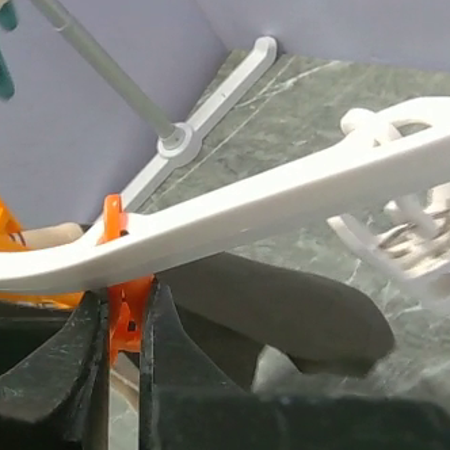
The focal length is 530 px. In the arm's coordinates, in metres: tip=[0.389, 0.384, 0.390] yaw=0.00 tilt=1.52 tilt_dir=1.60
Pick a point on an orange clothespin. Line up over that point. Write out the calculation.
Orange clothespin: pixel (129, 297)
Where the gripper would land: (130, 296)
Offset right in the picture ≈ 0.006 m
Offset up in the picture ≈ -0.006 m
Picture right, in the arm's axes = (cos(yaw), sin(yaw)) = (cos(0.00), sin(0.00)) = (1.000, 0.000)
Picture up, in the arm's axes = (-sin(yaw), cos(yaw)) = (0.000, 1.000)
Move = offset right × picture right + offset up × picture up = 0.006 × (1.000, 0.000) + (-0.006) × (0.000, 1.000) = (0.006, -0.006) m
Goal = tip + move = (0.389, 0.384) + (0.006, -0.006) = (0.395, 0.378) m
Length of the move = √(0.006² + (-0.006)²) = 0.008 m
Lined up to begin with (within 0.02 m)? 0.008 < 0.02, so yes
